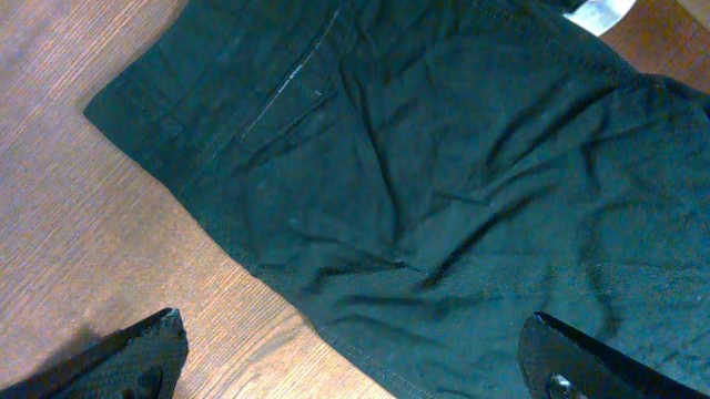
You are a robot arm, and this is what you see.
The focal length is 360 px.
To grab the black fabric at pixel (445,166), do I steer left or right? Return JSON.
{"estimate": "right"}

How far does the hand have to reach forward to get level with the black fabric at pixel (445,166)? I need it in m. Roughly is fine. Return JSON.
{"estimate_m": 0.21}

